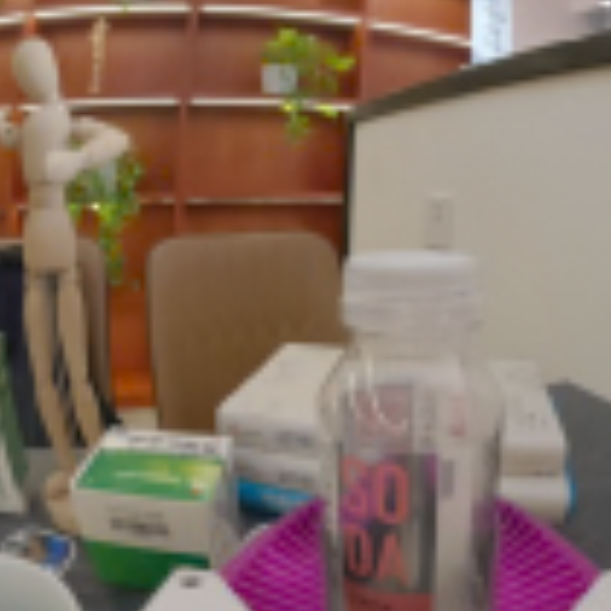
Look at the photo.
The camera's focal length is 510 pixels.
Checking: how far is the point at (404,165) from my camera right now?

38 inches

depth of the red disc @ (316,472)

There isn't a red disc in this view.

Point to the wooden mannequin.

(43,229)

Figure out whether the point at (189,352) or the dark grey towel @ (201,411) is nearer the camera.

There isn't a dark grey towel in this view.

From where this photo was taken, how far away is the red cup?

I don't see the red cup anywhere in the frame.

